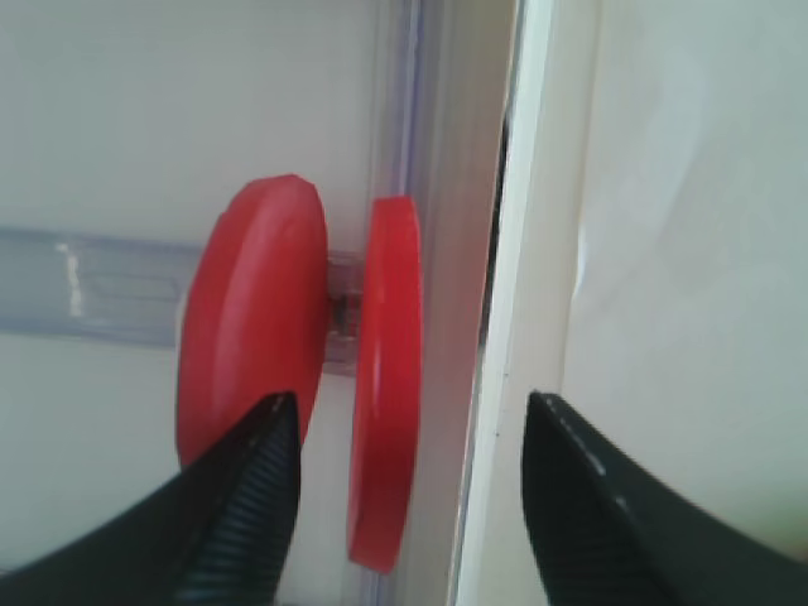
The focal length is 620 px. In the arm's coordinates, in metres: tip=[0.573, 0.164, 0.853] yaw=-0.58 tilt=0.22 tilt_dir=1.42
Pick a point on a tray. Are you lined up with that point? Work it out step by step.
Tray: pixel (442, 316)
Going straight down, the gripper lands at: (410, 418)
Error right in the image ≈ 0.004 m
Error up in the image ≈ 0.004 m
Image right, in the arm's axes = (cos(yaw), sin(yaw)) = (cos(-0.58), sin(-0.58)) = (0.836, -0.548)
Image up, in the arm's axes = (-sin(yaw), cos(yaw)) = (0.548, 0.836)
Move = error right · image right + error up · image up = 0.004 · (0.836, -0.548) + 0.004 · (0.548, 0.836) = (0.006, 0.001) m
New position = tip + move = (0.573, 0.164) + (0.006, 0.001) = (0.579, 0.165) m
Distance to move = √(0.006² + 0.001²) = 0.006 m
Lined up (within 0.02 m)? 0.006 < 0.02, so yes
